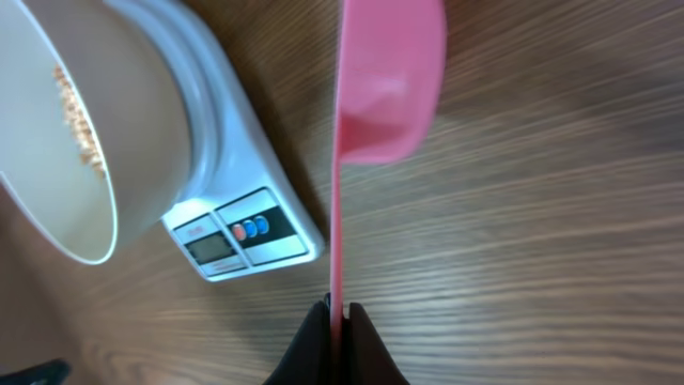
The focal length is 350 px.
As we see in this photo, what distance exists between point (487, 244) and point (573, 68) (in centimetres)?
9.2

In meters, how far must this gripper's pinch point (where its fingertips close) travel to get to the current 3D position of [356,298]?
0.16

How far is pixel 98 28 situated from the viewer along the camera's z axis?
0.544ft

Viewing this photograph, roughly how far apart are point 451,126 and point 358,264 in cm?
11.4

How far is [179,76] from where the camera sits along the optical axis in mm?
205

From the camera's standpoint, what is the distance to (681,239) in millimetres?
142

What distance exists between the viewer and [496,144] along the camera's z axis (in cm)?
16.5

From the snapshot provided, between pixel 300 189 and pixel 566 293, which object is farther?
pixel 300 189

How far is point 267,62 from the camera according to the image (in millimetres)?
217

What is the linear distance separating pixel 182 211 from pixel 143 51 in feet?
0.46

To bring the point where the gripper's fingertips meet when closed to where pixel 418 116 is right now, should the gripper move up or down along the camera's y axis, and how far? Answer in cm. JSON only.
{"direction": "up", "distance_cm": 6.8}

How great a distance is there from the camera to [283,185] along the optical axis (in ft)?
0.74

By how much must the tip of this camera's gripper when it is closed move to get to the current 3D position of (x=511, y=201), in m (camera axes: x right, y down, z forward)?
(0.086, -0.030, 0.076)

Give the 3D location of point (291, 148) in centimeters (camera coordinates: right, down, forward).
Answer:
(-3.1, -2.9, 23.2)

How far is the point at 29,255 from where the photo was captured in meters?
0.70

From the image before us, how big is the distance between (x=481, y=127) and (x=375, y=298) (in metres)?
0.14

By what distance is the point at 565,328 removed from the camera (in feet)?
0.59

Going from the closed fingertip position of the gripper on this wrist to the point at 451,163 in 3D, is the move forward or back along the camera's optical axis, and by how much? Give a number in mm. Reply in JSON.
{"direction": "forward", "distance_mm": 85}

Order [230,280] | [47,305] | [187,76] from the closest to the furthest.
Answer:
[187,76] → [230,280] → [47,305]

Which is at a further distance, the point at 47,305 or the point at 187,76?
the point at 47,305

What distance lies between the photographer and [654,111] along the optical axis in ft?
0.43

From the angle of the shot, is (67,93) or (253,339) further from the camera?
(253,339)

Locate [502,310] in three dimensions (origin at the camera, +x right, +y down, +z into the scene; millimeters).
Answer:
(93, 67, 195)

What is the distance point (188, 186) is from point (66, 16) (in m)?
0.11

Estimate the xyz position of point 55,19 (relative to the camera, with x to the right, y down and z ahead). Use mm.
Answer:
(-123, -75, 149)

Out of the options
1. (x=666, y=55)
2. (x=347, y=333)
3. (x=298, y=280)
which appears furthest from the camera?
(x=298, y=280)

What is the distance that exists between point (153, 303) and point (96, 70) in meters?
0.38
